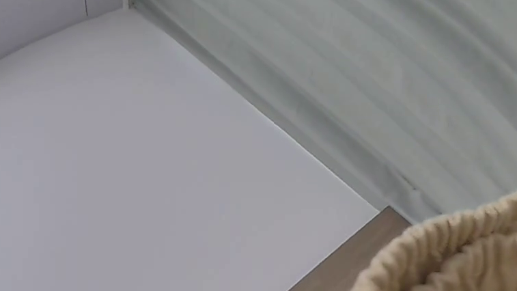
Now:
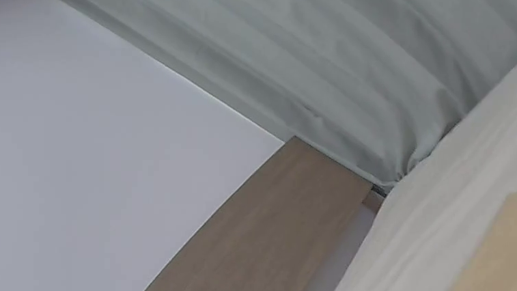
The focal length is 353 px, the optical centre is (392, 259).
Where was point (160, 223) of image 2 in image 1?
[242, 282]
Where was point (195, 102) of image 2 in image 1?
[291, 158]
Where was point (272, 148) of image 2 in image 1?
[366, 216]
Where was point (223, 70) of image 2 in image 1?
[323, 130]
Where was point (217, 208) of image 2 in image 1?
[302, 276]
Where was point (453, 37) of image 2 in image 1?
out of view
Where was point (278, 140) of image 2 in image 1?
[372, 208]
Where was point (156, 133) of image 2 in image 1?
[248, 185]
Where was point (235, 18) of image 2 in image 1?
[342, 79]
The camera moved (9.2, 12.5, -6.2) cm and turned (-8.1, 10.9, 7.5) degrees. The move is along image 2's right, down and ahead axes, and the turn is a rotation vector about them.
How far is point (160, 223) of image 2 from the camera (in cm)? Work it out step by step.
Same point in image 1: (242, 282)
Lens distortion: too large to triangulate
Depth: about 104.5 cm
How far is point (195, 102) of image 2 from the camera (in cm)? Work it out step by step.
Same point in image 1: (291, 158)
Lens distortion: too large to triangulate
Depth: about 130.7 cm
